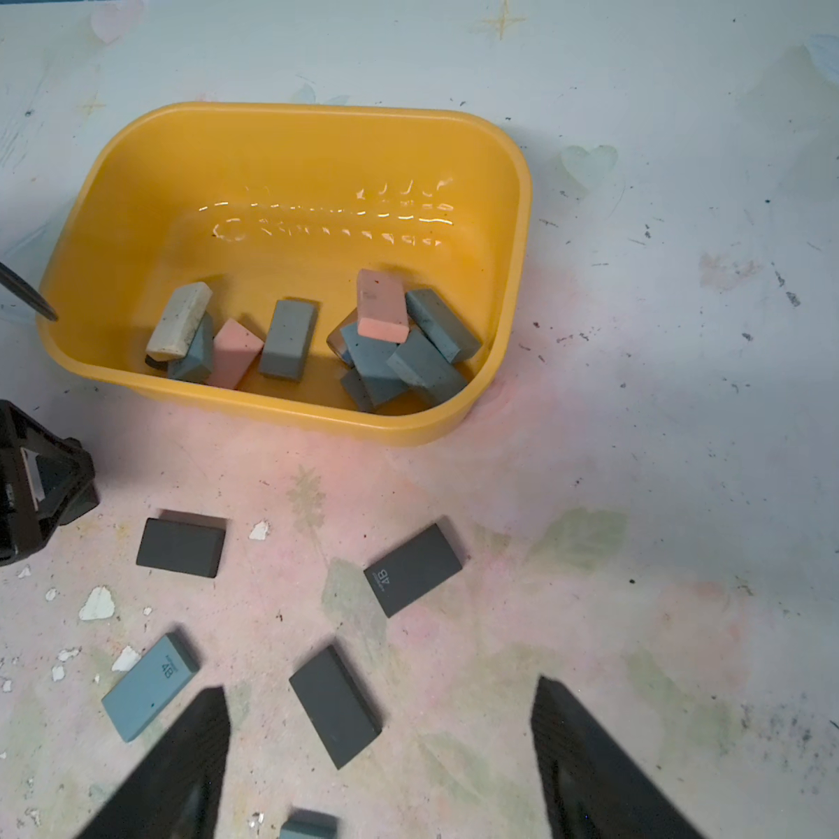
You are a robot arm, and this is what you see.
1. Comparing the black eraser near <420, 563> with the pink eraser near <383, 312>, which one lies closer to the fingertips of the gripper?
The black eraser.
2. On which side of the gripper does the blue-grey eraser near <163, 671> appear in the picture, right or left?
Left.
3. For the blue-grey eraser near <163, 671> to reach the pink eraser near <383, 312>, which vertical direction in the image does it need to move?
Up.
